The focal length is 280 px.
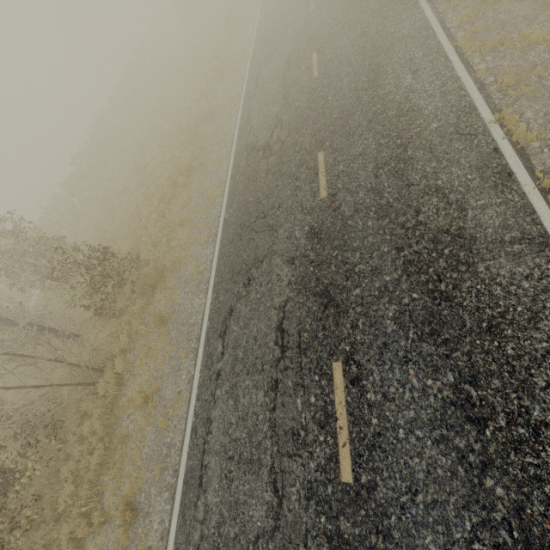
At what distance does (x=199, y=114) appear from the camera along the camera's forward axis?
13.7 metres

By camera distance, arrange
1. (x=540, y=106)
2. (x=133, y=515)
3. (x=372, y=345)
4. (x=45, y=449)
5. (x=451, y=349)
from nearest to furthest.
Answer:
(x=451, y=349), (x=372, y=345), (x=540, y=106), (x=133, y=515), (x=45, y=449)

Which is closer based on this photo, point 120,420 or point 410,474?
point 410,474

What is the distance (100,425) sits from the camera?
24.2ft

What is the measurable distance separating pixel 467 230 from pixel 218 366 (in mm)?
5816

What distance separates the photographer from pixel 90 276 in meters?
9.86

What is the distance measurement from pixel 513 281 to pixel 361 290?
2.30 m

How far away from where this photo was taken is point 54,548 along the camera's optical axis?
6750 mm

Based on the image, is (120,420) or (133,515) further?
(120,420)

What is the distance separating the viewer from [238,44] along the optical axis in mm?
16953

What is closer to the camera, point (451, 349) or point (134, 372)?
point (451, 349)

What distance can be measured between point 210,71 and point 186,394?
17601mm

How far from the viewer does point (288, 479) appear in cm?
459

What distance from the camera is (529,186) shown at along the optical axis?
15.6ft

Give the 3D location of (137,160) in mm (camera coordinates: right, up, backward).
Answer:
(-8045, 6734, -16141)

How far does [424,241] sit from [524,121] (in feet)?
10.6

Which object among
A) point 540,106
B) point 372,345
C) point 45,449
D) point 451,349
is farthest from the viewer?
point 45,449

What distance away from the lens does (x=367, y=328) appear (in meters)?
4.99

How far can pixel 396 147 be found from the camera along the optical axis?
6.54 metres

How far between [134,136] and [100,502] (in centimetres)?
2106

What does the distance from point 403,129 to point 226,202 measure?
5.66 metres
